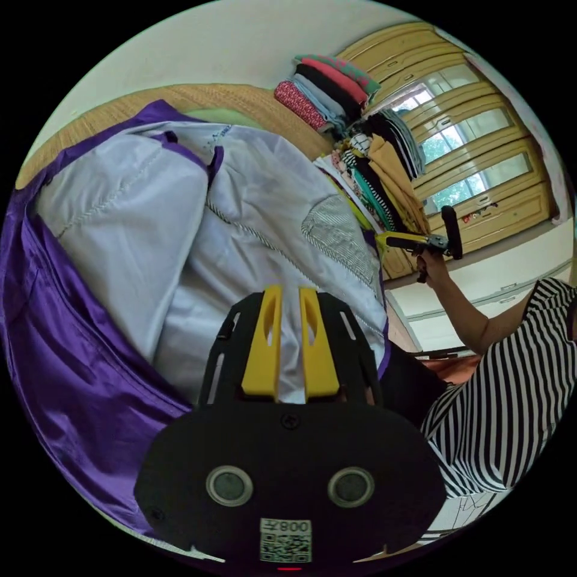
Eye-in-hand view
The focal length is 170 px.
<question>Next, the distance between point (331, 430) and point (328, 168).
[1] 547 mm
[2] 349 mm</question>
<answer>1</answer>
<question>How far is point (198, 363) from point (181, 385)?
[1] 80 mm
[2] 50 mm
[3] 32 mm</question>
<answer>3</answer>
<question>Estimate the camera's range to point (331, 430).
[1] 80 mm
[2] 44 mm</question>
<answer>2</answer>
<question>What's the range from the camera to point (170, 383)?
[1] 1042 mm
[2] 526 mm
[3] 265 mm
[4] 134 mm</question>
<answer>4</answer>
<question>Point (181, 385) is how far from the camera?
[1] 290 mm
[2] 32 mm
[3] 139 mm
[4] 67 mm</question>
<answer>3</answer>
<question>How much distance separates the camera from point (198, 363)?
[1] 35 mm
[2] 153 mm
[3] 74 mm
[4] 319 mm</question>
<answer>2</answer>
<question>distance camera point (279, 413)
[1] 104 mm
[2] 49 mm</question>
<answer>2</answer>
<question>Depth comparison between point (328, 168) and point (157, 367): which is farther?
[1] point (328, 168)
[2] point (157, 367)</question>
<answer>1</answer>
